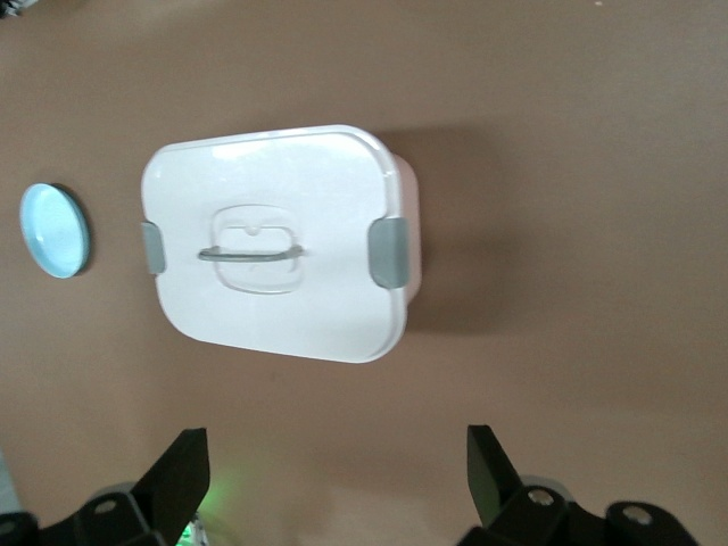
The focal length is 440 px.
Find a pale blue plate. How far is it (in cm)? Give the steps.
Location: (54, 226)
Edge pixels: (39, 183), (70, 276)
Apparent size = √((70 − 39)² + (276 − 183)²) = 98 px
Real size ≈ 18.6 cm
Depth = focal length × real size / apparent size = 440 × 18.6 / 98 = 83.5 cm
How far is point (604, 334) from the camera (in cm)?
49.0
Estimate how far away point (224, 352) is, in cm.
75.4
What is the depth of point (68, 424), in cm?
104.0
